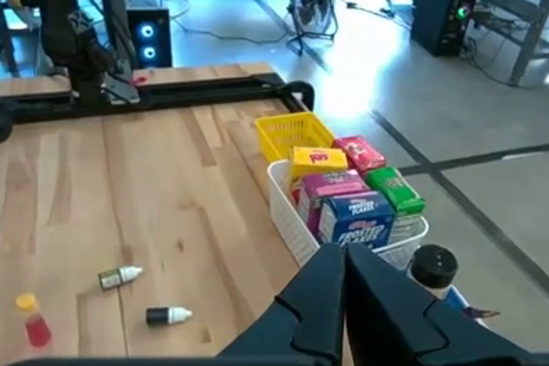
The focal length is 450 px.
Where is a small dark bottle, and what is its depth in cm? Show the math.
Pixel: (433, 266)
Endpoints: (413, 259), (452, 278)
Apparent size = √((452 - 413)² + (278 - 259)²) = 43 px
Physical size ≈ 4.2 cm
Distance from the camera = focal length × physical size / apparent size = 450 × 4.2 / 43 = 44.0 cm
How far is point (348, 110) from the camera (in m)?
2.707
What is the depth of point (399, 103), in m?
2.840
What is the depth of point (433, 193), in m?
2.146
